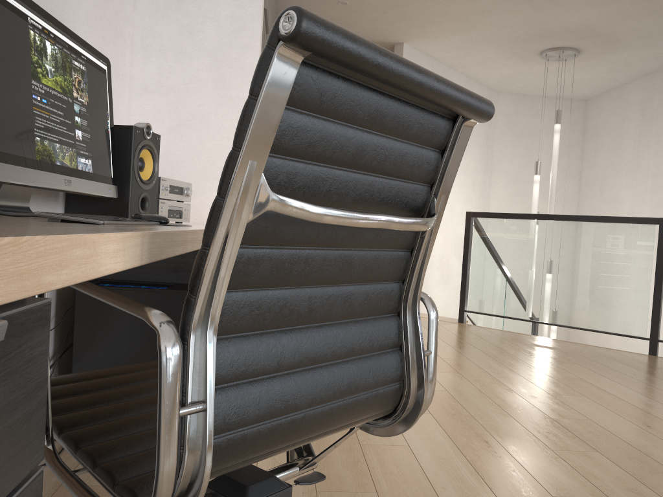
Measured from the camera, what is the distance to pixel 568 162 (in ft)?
25.2

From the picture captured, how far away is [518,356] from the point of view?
3.81m

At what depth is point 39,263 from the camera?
0.40 metres

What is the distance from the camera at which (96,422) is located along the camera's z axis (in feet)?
2.83

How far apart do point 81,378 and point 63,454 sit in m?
1.00

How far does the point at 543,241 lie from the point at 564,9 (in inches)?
75.6

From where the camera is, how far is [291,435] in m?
0.80

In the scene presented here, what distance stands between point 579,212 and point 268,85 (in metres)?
7.82

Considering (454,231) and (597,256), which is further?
(454,231)

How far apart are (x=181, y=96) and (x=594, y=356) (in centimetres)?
321

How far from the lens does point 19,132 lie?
1335 mm

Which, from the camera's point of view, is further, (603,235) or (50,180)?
(603,235)

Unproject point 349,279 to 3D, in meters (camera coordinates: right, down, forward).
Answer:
(0.03, 0.05, 0.87)

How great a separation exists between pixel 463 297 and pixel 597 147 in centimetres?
354

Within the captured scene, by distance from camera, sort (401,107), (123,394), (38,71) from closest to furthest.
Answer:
1. (401,107)
2. (123,394)
3. (38,71)

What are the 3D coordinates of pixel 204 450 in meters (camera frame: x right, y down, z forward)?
(-0.14, 0.23, 0.64)

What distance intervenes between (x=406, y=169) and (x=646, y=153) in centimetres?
645

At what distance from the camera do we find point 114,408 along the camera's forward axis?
91 cm

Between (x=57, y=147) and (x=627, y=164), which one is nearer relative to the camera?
(x=57, y=147)

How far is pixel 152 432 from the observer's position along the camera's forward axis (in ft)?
2.81

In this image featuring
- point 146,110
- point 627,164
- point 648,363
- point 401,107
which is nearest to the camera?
point 401,107

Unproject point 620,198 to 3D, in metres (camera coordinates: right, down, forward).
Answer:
(3.40, -0.59, 6.75)

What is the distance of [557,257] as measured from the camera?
4636mm
